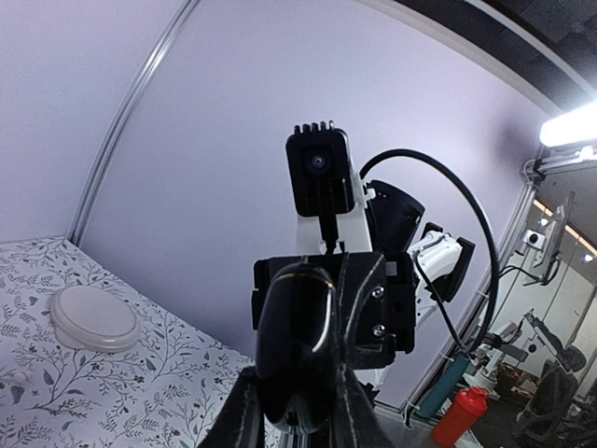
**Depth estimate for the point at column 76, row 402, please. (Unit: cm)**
Around 31.0 cm

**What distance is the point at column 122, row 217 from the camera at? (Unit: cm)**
Around 75.2 cm

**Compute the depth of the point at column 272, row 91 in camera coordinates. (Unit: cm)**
Around 71.8 cm

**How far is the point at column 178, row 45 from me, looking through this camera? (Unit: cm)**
Around 73.2 cm

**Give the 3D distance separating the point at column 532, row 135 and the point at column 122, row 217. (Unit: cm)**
Around 111.4 cm

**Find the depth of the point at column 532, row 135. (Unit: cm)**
Around 67.3 cm

